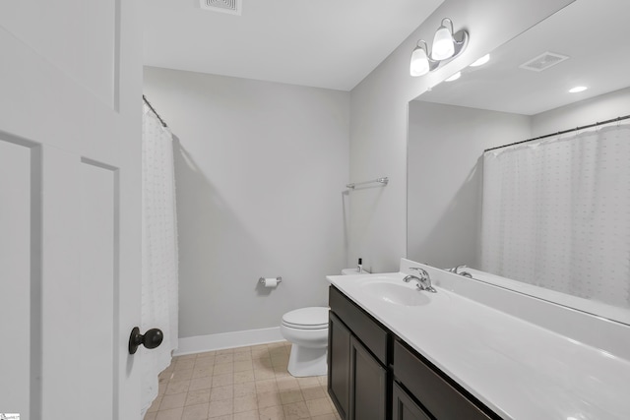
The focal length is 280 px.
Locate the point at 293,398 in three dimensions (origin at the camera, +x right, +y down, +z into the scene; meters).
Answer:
(-0.14, 1.25, 1.83)

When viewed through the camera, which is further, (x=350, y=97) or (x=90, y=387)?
(x=350, y=97)

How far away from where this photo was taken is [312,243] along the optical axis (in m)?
2.72

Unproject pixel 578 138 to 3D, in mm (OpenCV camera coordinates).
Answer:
(946, -258, 991)

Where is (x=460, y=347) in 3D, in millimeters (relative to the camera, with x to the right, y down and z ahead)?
(463, 440, 880)

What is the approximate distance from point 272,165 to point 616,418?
242cm

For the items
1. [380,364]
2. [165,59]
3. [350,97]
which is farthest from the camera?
[350,97]

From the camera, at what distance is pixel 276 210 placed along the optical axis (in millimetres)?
2611

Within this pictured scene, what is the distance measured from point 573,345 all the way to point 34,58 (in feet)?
4.91

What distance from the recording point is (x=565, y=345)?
0.92 metres

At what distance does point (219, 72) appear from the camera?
7.89ft

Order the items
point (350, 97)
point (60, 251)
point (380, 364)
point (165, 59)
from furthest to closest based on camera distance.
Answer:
point (350, 97)
point (165, 59)
point (380, 364)
point (60, 251)

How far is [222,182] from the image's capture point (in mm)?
2471

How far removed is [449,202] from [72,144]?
1619 millimetres

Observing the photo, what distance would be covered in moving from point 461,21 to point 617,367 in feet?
5.23

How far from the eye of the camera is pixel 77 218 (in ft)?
1.53

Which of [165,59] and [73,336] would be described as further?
[165,59]

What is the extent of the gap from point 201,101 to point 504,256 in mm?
2467

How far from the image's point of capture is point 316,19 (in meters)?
1.73

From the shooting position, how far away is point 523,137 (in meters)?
1.18

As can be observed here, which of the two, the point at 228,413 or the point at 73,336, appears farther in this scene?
the point at 228,413

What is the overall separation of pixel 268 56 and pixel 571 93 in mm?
1897

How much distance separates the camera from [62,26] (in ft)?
1.43
